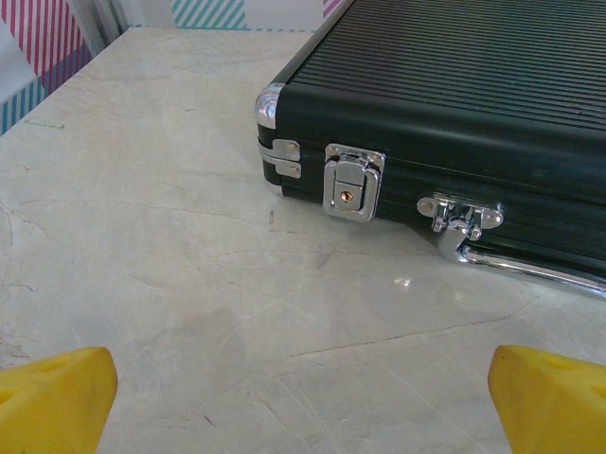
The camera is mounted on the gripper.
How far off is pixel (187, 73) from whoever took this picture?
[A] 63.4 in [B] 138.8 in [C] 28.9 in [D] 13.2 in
D
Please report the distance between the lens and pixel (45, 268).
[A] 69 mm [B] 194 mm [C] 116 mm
B
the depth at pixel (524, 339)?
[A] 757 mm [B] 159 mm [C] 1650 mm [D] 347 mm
B
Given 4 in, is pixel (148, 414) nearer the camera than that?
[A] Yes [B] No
B
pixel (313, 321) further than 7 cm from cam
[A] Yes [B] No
A
